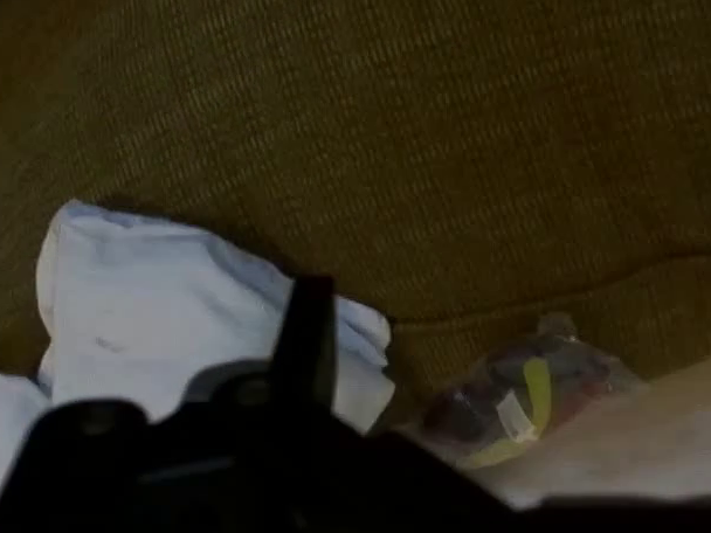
- Give me the range from the camera to the packet at 524,396. [m] No need to be exact.
- roughly 0.43 m
- Of the surface at 535,479 and the surface at 394,353, which one is farther from the camera?
- the surface at 535,479
- How much further from the camera does the surface at 33,122 appear to be than the surface at 154,354, in m? No need to be exact.
- roughly 0.11 m
- So how far away from us is the surface at 2,311 in this picture, in m? No need to be exact.
- roughly 0.48 m
